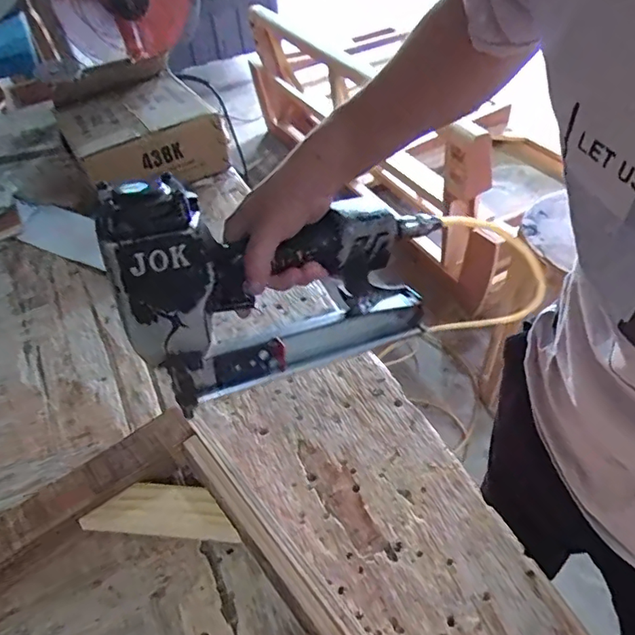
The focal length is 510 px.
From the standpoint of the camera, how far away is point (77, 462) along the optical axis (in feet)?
1.792

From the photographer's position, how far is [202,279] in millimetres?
389

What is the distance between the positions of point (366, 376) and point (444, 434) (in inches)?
35.19

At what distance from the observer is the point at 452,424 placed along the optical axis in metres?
1.403

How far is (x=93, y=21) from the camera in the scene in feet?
4.438

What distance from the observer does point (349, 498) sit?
0.492 metres

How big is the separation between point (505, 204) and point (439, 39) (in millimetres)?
1977

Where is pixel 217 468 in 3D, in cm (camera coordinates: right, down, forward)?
(-9.5, 14.4, 48.1)

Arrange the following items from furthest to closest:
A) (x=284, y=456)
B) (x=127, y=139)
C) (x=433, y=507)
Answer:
1. (x=127, y=139)
2. (x=284, y=456)
3. (x=433, y=507)

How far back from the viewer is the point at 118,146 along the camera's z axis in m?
0.812

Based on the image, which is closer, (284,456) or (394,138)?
(394,138)

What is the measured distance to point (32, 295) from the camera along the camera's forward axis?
28.67 inches

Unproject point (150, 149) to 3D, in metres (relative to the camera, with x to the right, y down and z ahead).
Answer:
(-0.271, -0.273, 0.821)

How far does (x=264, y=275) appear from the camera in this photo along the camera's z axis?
421mm

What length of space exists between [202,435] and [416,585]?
23.9 cm

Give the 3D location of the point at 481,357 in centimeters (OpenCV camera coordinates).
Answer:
(48.2, 11.7, 148.7)

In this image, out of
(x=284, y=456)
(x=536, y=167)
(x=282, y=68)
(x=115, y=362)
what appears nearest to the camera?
(x=284, y=456)

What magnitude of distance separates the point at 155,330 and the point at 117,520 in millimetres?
195

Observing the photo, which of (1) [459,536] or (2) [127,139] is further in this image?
(2) [127,139]

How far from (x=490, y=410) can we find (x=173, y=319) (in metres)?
1.141

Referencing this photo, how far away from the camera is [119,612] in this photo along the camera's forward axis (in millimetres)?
437

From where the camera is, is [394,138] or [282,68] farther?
[282,68]

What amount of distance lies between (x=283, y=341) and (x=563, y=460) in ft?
0.885
